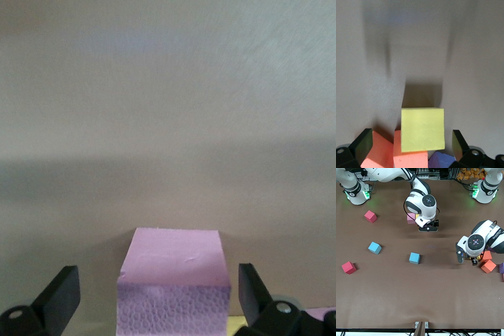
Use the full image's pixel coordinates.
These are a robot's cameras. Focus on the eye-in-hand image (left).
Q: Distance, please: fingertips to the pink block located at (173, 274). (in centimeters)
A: approx 2.0 cm
